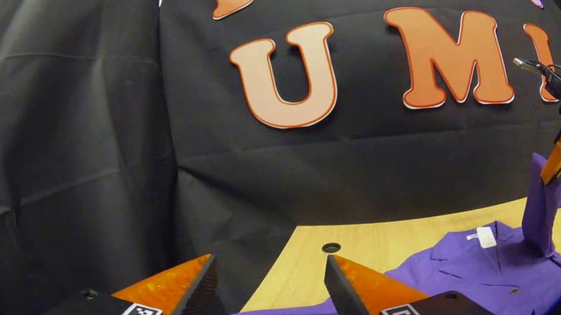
the table at pixel (313, 253) depth from viewpoint	23.7 inches
the surface at (364, 279) range from camera	4.2 inches
farther from lens, the surface at (209, 131) or the surface at (439, 122)	the surface at (209, 131)
